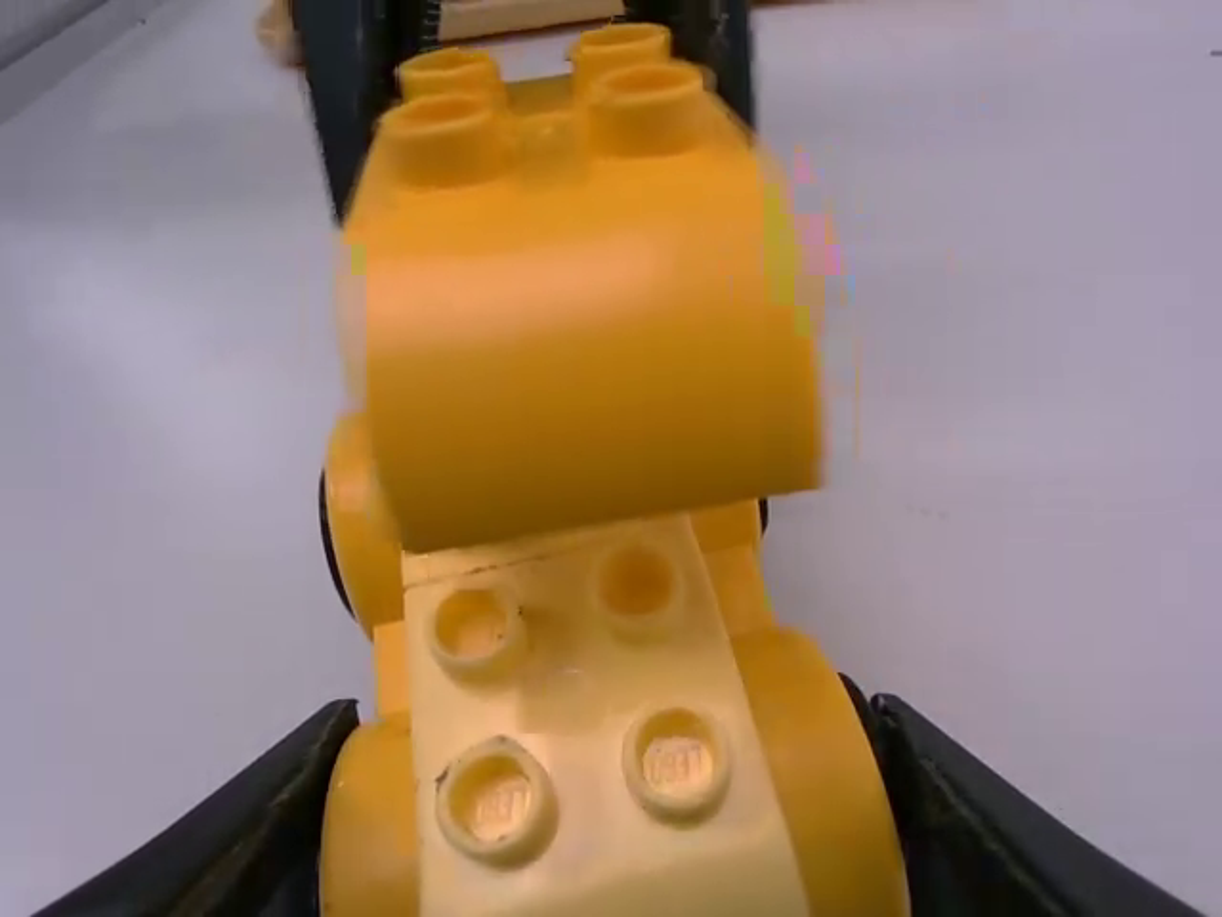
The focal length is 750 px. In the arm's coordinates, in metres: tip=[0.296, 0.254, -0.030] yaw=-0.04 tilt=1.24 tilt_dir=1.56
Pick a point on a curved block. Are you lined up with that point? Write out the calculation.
Curved block: at (583, 365)
Where the gripper would land if lowered straight down: (618, 742)
Gap right in the image ≈ 0.003 m
Gap up in the image ≈ -0.001 m
Image right, in the arm's axes = (cos(yaw), sin(yaw)) = (cos(-0.04), sin(-0.04)) = (0.999, -0.040)
Image up, in the arm's axes = (-sin(yaw), cos(yaw)) = (0.040, 0.999)
Move = gap right × image right + gap up × image up = 0.003 × (0.999, -0.040) + (-0.001) × (0.040, 0.999) = (0.003, -0.001) m
Goal = tip + move = (0.296, 0.254) + (0.003, -0.001) = (0.299, 0.253) m
Distance to move = √(0.003² + (-0.001)²) = 0.003 m
Lined up (within 0.02 m)? 0.003 < 0.02, so yes
